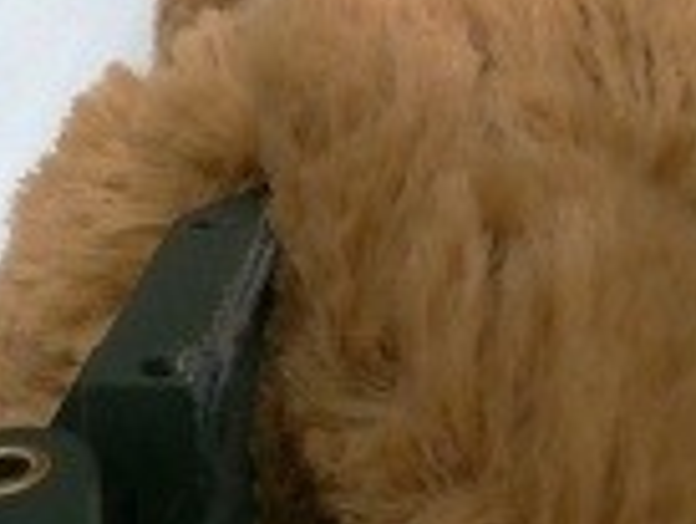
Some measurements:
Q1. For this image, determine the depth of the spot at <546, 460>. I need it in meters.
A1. 0.074 m or so.

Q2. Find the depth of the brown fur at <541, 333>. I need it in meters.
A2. The depth is 0.079 m.

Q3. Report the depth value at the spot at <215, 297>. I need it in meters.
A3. Maybe 0.082 m.

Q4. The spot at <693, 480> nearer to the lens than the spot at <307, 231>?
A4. yep

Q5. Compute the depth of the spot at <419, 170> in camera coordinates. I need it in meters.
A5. Its depth is about 0.090 m.

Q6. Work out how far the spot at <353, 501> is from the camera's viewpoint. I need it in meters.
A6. That's 0.078 m.

